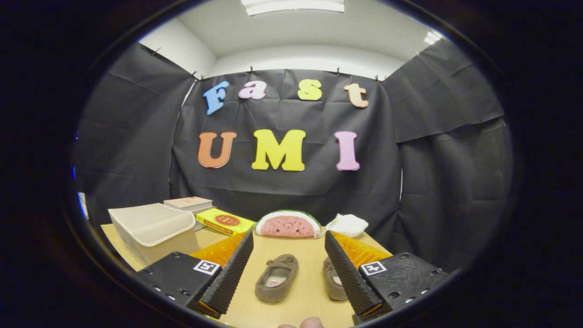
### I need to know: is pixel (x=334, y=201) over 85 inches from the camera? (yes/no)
No.

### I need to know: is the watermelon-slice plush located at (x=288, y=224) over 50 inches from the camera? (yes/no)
No.

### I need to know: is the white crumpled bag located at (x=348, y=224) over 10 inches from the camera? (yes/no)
Yes.

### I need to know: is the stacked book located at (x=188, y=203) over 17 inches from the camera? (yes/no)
Yes.

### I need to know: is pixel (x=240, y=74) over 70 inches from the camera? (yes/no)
No.

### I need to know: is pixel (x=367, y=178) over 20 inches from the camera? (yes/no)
Yes.

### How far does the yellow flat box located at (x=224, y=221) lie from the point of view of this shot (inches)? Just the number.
24.1

